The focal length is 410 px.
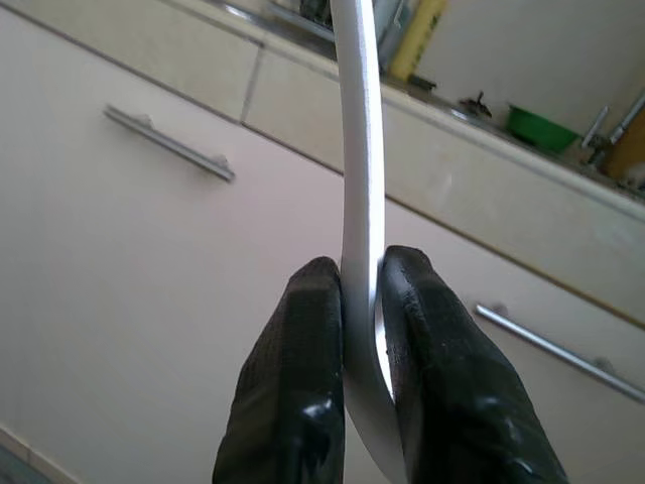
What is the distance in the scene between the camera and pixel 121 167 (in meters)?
0.444

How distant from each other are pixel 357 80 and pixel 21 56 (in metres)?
0.511

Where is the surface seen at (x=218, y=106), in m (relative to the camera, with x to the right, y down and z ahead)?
(-0.096, -0.121, 0.379)

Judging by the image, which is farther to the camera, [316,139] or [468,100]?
[468,100]

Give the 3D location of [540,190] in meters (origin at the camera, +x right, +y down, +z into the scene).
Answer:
(0.172, -0.037, 0.321)

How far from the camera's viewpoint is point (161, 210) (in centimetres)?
44.4

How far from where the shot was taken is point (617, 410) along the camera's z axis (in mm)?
355

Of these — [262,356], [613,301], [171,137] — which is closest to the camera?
[262,356]

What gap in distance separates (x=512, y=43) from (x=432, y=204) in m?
0.624

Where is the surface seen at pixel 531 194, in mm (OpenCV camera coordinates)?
(166, -34, 324)

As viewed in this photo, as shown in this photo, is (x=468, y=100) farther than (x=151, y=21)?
Yes

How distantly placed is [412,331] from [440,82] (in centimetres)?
87.5

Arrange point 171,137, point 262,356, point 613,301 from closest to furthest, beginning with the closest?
point 262,356 < point 613,301 < point 171,137

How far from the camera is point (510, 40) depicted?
31.18 inches

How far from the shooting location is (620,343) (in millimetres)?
339

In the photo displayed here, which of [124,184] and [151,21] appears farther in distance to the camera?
[124,184]

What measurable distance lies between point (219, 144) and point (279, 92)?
3.23 inches

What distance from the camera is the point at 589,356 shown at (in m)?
0.350

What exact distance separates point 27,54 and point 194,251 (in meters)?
0.272

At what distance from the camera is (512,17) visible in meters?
0.781

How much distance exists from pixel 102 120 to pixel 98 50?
0.068 m

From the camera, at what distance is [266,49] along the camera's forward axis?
34.7 cm

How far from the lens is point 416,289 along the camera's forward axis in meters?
0.073
